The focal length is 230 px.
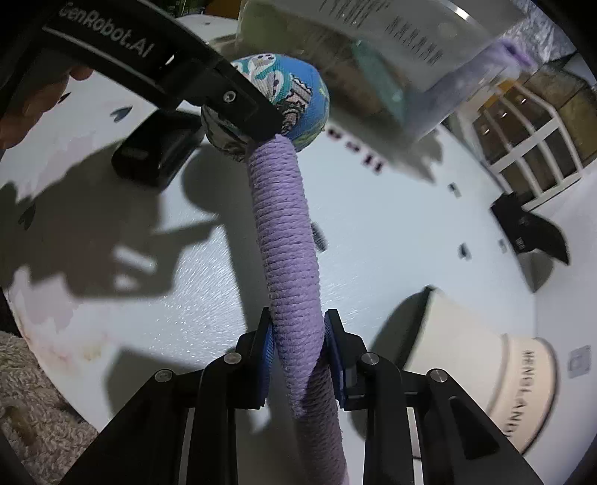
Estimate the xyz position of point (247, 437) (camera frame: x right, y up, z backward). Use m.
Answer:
(-0.034, -0.115, -0.111)

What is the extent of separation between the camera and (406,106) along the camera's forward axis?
0.746 ft

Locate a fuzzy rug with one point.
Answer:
(34, 403)

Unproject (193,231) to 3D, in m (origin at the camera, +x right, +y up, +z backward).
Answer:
(-0.076, 0.018, -0.149)

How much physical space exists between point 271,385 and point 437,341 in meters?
0.11

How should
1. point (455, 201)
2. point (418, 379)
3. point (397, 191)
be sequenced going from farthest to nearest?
point (455, 201) → point (397, 191) → point (418, 379)

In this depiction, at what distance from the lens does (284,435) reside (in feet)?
0.39

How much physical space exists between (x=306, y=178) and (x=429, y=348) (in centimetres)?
16.8

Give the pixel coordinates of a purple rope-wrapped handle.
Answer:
(287, 239)

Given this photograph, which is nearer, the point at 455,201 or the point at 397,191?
the point at 397,191

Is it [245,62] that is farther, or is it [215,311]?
[215,311]

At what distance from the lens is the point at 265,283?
15.4 centimetres

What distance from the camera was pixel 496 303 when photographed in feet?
0.79

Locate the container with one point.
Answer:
(392, 45)

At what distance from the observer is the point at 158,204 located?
5.78 inches

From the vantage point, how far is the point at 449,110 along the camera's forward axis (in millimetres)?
195

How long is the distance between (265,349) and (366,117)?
30.8cm

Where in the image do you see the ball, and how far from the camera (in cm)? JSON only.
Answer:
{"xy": [302, 93], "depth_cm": 8.5}

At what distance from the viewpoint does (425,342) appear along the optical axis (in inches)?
4.84

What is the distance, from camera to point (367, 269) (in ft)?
0.60

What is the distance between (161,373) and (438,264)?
253 mm
